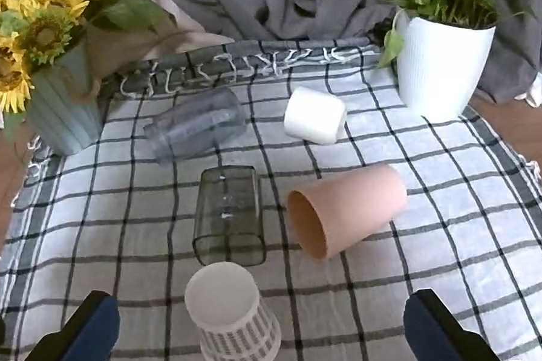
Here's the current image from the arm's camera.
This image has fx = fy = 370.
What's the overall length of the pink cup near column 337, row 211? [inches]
4.8 inches
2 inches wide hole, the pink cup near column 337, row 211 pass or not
No
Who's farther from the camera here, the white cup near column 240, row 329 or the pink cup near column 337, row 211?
The pink cup
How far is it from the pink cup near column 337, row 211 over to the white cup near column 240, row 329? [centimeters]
13.7 centimeters
